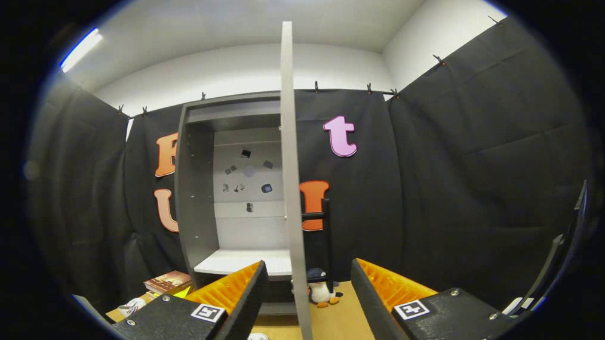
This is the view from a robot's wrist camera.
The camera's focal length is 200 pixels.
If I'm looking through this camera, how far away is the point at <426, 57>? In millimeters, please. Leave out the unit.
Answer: 1010
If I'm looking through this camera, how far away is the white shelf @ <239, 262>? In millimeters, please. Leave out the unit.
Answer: 589
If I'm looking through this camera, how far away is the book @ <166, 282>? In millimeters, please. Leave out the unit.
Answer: 598
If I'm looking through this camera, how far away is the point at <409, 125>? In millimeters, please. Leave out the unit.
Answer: 983
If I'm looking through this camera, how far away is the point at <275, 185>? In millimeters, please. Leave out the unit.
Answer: 834
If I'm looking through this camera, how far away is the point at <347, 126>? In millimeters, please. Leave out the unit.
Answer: 1050
